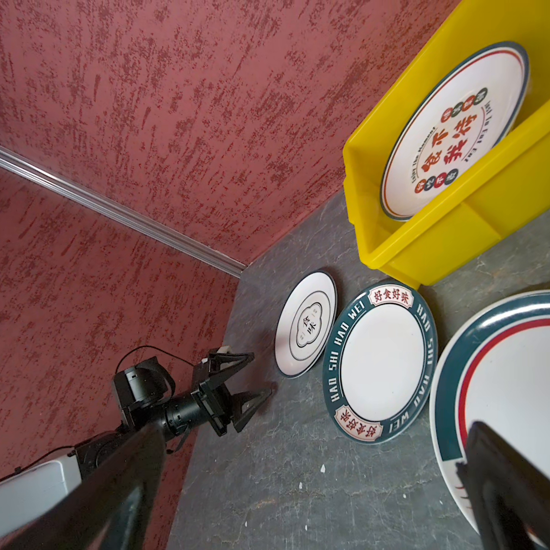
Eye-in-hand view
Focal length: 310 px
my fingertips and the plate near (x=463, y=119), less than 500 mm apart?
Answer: Yes
